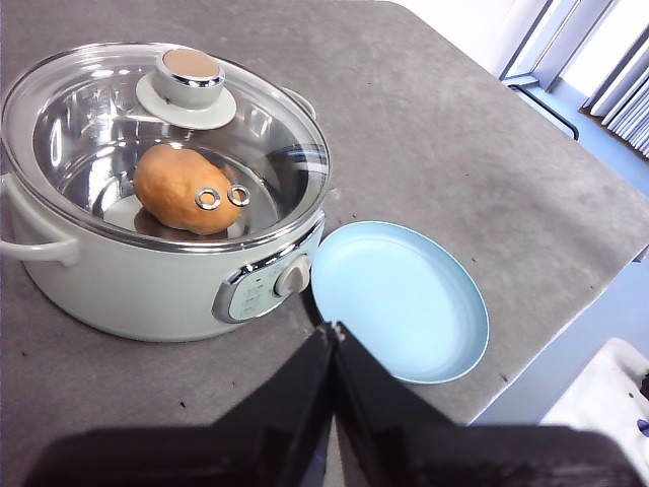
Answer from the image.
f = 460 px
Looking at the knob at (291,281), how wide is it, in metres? My estimate is 0.035 m.
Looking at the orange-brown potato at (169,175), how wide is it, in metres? My estimate is 0.089 m.
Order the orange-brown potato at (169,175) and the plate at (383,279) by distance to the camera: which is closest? The orange-brown potato is nearer.
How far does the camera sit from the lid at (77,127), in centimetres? The lid at (77,127) sits about 37.5 cm away.
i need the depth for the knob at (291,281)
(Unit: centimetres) Roughly 36.8 cm from the viewpoint.
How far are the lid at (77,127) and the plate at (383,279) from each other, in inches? Close to 12.8 in.
